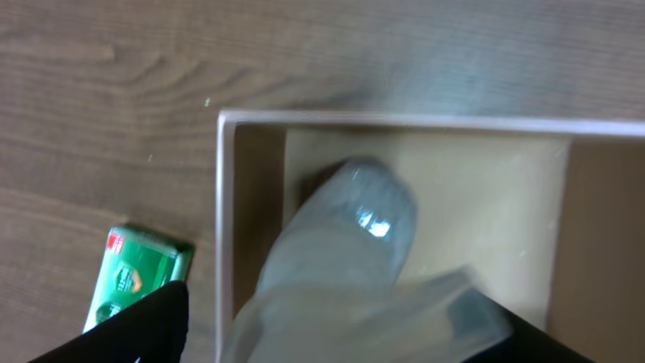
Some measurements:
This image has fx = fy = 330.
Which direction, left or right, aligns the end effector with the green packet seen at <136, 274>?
Left
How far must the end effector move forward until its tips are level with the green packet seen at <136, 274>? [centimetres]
10.2 centimetres
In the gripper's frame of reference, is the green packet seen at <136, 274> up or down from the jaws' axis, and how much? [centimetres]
Down 8.3 centimetres
